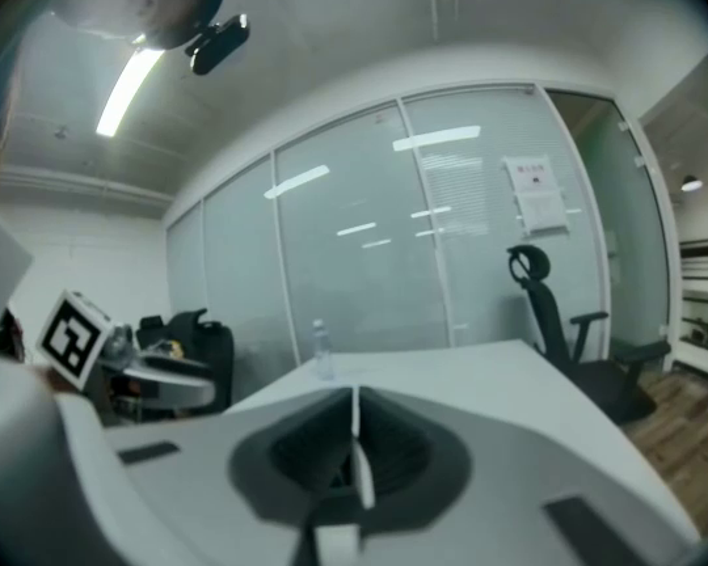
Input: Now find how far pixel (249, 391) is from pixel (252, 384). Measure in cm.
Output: Around 11.1 cm.
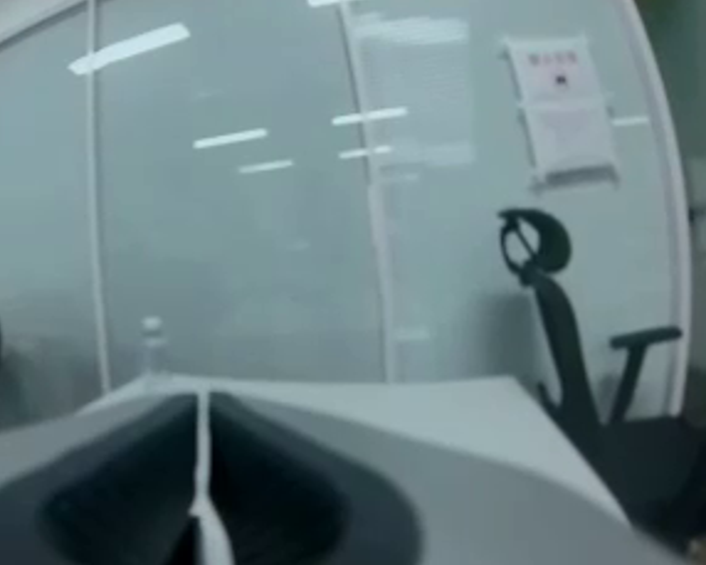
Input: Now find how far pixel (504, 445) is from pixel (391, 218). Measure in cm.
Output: Around 75.2 cm.
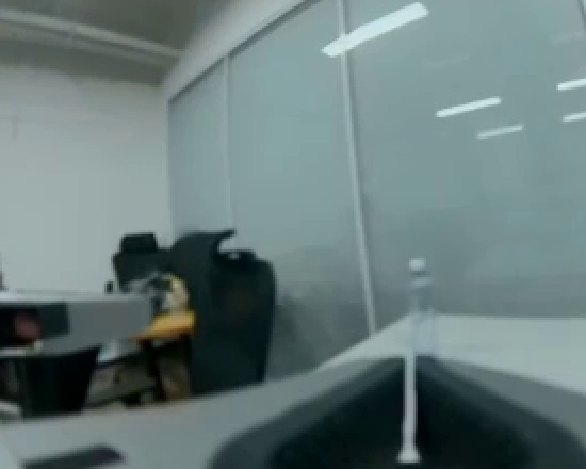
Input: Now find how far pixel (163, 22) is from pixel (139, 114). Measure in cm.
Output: Around 112.2 cm.
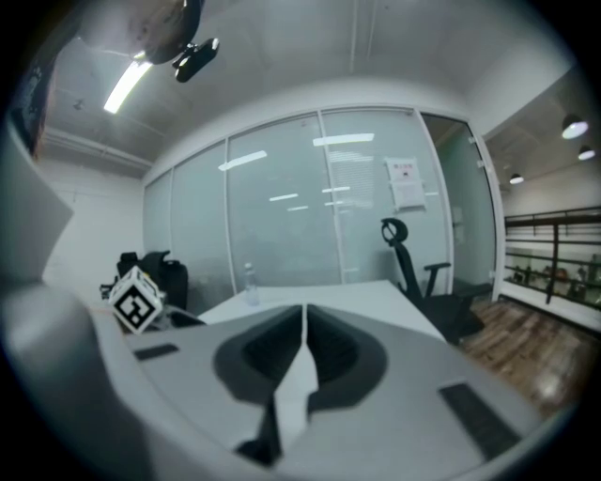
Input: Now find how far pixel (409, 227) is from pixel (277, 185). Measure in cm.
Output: Around 125.3 cm.
